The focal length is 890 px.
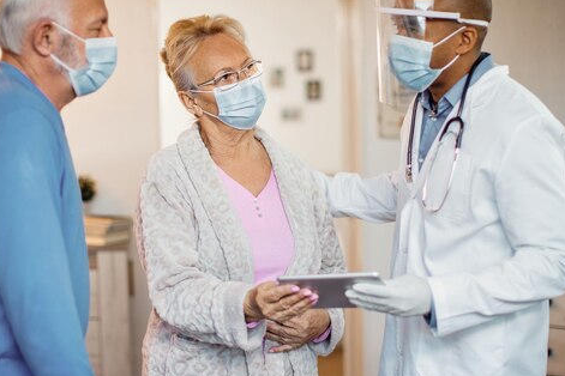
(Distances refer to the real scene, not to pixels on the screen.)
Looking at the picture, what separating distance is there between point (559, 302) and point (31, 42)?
2.41m

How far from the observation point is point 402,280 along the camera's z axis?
64.6 inches

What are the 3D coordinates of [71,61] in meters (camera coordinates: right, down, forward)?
(-0.33, -0.20, 1.41)

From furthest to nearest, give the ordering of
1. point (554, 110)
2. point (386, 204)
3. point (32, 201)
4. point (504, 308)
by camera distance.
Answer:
point (554, 110) → point (386, 204) → point (504, 308) → point (32, 201)

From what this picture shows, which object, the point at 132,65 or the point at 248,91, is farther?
the point at 132,65

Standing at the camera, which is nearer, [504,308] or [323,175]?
[504,308]

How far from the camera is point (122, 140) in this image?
359 cm

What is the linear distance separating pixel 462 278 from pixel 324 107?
4.69m

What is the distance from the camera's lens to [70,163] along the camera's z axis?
1.37 m

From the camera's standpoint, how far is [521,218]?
5.38 feet

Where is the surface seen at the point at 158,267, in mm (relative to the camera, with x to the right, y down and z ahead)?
(-244, 158, 1755)

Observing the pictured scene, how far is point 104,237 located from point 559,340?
67.7 inches

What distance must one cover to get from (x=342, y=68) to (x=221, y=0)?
2.87 meters

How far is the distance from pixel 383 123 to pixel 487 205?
1887 mm

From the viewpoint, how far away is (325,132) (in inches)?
248

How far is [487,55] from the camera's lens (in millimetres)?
1854

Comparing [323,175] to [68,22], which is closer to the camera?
[68,22]

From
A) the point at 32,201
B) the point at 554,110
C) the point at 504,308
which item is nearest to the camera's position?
the point at 32,201

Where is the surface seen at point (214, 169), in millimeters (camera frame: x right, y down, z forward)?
(-141, -38, 1840)

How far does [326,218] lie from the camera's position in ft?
6.48

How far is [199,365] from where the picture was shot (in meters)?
1.81

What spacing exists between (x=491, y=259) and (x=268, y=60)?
467 cm

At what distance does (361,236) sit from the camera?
3.62m
